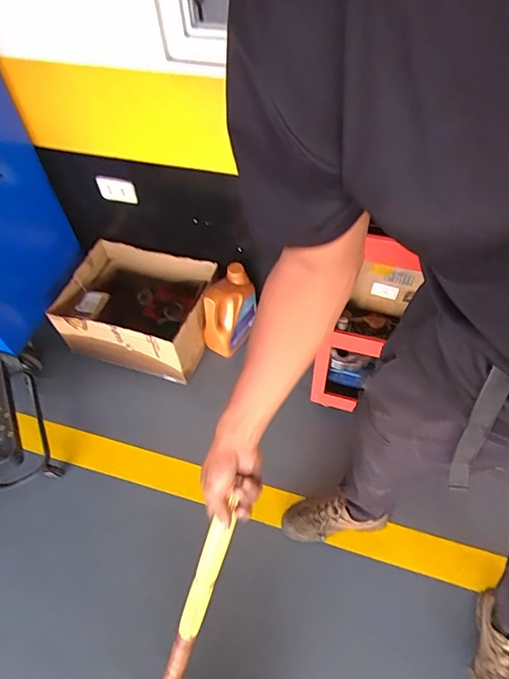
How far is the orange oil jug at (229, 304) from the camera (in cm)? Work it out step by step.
Edge pixels: (228, 265), (231, 356)
Actual span ≈ 31.3 cm
Span in the image = √((231 − 228)² + (356 − 265)²) = 91 px
Focal length ≈ 460 px
Distance from the camera = focal length × actual span ÷ span in the image = 460 × 31.3 ÷ 91 = 158.2 cm
